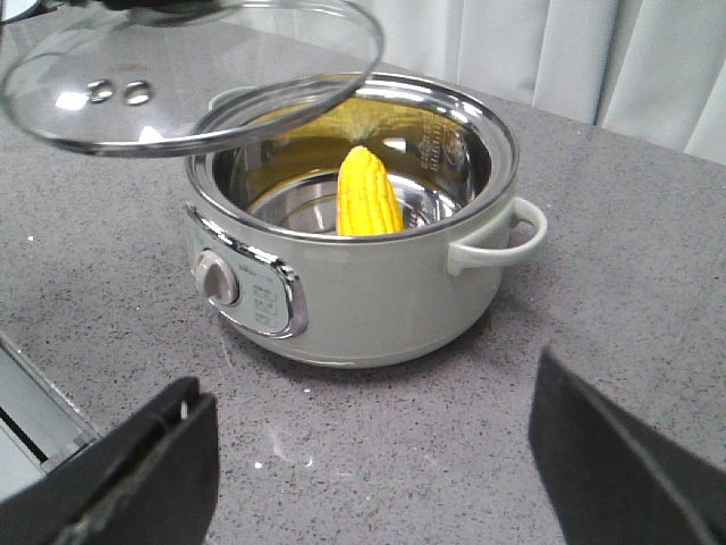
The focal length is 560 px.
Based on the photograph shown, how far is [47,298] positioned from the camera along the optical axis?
0.480m

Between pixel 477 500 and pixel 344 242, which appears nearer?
pixel 344 242

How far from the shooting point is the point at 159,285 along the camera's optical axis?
491mm

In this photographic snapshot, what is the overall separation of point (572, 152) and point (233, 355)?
462mm

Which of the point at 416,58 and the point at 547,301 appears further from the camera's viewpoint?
the point at 416,58

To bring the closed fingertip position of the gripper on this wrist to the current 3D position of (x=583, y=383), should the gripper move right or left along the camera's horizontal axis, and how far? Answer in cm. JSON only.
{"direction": "right", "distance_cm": 3.8}

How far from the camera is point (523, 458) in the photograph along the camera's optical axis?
36.4 cm

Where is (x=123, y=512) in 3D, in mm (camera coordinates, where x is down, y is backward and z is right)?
(35, -78, -33)

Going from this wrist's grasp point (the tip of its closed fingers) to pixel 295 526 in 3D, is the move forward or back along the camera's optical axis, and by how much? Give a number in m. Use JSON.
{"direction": "forward", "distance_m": 0.215}

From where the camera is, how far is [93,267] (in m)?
0.510

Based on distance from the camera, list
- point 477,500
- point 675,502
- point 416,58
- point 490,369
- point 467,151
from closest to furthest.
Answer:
point 675,502, point 477,500, point 490,369, point 467,151, point 416,58

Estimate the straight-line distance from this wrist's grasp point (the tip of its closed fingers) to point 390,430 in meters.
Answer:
0.277

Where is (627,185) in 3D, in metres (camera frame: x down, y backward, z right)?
(-0.080, -0.608, 0.290)

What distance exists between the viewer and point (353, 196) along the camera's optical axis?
0.430m

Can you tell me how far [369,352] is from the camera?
1.229 feet

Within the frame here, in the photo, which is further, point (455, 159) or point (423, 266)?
point (455, 159)

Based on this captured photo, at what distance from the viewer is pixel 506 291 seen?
48.3cm

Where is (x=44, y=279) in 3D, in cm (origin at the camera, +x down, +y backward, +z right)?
(1.8, -49.8, -27.8)

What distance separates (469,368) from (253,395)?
0.160 m

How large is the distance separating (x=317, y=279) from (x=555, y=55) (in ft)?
1.693

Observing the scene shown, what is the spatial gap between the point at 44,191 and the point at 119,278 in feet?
0.617

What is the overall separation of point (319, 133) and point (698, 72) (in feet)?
1.422

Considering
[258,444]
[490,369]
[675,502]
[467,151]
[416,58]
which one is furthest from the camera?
[416,58]

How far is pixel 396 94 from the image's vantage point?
48.5 centimetres

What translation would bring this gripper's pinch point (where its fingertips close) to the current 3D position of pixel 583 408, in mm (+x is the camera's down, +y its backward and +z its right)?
(-7, 23, 34)

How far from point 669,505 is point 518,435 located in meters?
0.329

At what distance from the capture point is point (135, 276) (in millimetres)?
500
